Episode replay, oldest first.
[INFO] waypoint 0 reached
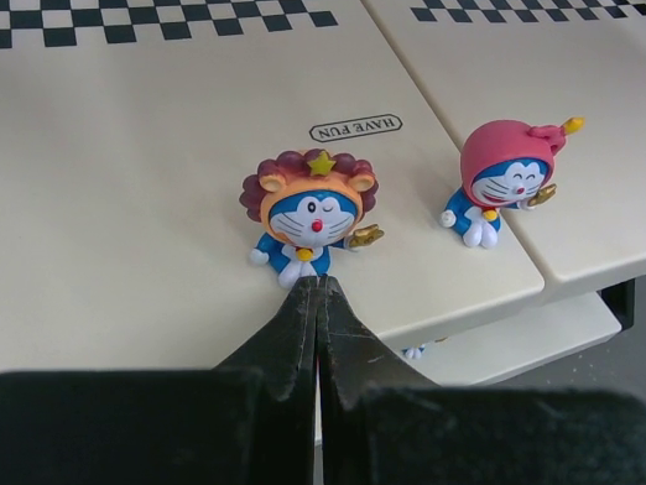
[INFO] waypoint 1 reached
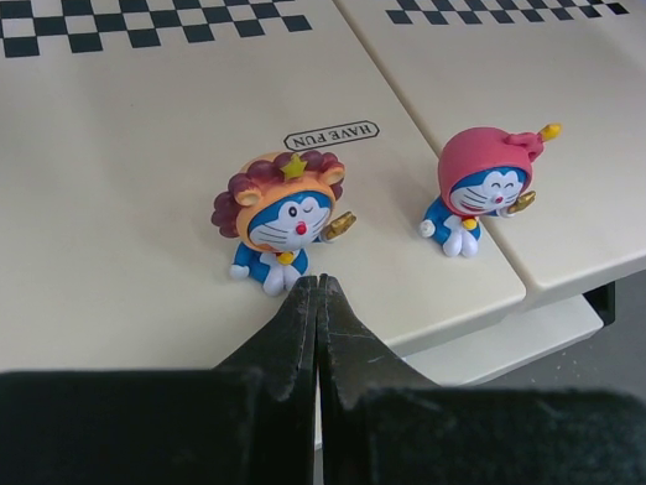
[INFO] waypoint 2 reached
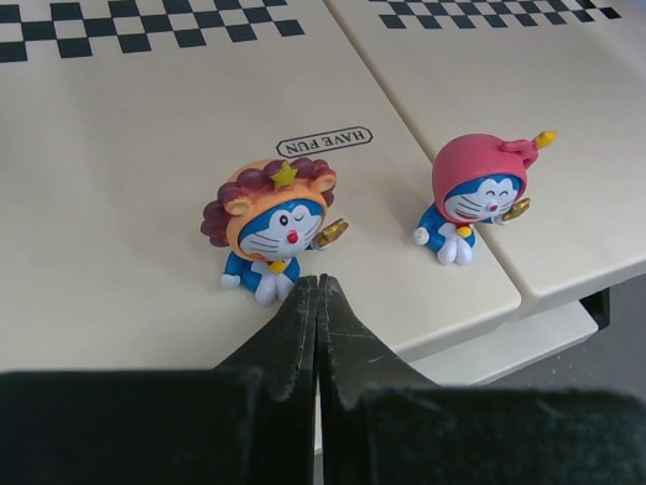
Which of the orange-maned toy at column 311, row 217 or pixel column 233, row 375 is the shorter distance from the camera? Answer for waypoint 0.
Pixel column 233, row 375

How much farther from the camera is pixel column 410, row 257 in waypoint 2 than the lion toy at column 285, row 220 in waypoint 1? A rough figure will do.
4cm

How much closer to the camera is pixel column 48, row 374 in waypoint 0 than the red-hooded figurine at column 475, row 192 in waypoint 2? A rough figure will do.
11cm

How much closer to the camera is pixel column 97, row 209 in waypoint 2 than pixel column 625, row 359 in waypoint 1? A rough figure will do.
29cm

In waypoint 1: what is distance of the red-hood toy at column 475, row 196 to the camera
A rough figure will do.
About 15cm

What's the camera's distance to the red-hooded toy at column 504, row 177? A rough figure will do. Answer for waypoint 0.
About 15cm

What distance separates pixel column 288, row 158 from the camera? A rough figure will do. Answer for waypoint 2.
About 19cm

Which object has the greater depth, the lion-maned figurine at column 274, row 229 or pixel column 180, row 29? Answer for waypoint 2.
Pixel column 180, row 29

